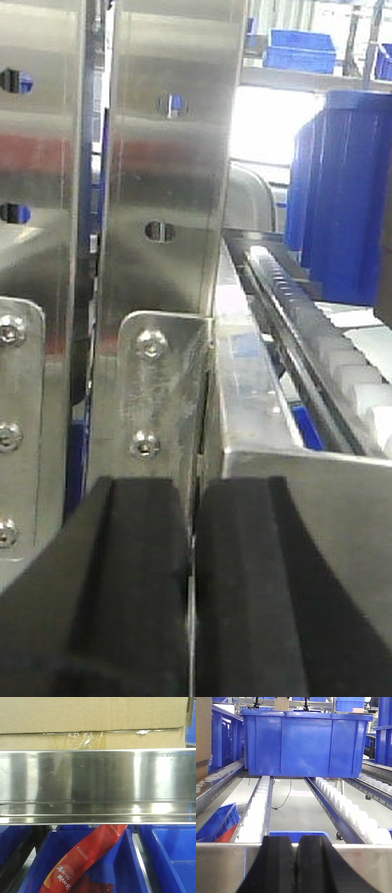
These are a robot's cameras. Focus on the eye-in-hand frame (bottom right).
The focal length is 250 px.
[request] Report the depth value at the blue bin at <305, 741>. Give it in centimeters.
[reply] Close to 68.1 centimeters.
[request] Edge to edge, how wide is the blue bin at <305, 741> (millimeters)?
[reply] 177 millimeters, roughly.
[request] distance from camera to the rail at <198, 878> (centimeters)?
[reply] Roughly 18.0 centimeters from the viewpoint.
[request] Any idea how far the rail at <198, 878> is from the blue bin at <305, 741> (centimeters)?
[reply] Estimated: 54.5 centimeters.
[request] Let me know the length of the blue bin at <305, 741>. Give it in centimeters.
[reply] close to 33.6 centimeters
